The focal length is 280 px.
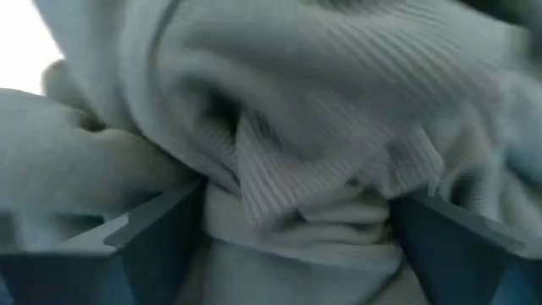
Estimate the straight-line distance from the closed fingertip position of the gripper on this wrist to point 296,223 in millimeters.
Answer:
22

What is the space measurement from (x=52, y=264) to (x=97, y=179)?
0.160 ft

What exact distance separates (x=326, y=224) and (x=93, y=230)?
6.4 cm

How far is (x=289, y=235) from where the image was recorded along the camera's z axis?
8.6 cm

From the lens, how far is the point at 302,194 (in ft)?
0.262

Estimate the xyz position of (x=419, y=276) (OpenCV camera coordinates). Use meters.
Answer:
(0.047, 0.039, 0.086)

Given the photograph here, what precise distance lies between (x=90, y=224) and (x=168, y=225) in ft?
0.118

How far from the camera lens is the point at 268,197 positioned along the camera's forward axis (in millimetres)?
80

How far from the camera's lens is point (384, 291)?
3.51 inches

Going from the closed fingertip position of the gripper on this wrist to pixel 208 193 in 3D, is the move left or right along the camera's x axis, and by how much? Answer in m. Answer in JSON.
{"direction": "left", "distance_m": 0.032}

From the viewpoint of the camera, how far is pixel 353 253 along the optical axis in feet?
0.284

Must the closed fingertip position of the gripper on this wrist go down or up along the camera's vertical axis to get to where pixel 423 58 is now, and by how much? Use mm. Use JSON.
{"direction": "up", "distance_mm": 41}

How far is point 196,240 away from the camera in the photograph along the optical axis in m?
0.096

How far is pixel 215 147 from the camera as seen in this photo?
8.6 cm

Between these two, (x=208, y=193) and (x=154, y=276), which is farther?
(x=208, y=193)

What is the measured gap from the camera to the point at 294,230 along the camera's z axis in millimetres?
87

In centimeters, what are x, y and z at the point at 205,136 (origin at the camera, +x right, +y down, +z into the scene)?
(-2.0, -0.5, 8.5)

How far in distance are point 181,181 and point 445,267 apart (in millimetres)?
86

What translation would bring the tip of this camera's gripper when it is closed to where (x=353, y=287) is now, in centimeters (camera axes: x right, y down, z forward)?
(1.6, 2.5, -2.0)

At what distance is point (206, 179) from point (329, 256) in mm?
50

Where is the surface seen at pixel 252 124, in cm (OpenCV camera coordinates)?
(-0.6, -0.9, 8.3)

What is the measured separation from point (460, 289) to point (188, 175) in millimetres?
88

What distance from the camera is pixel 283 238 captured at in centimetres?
8.6
